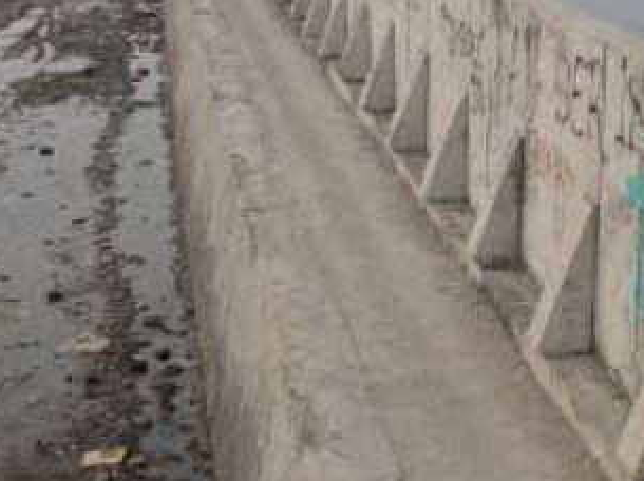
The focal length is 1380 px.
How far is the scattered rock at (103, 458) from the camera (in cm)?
1150.0
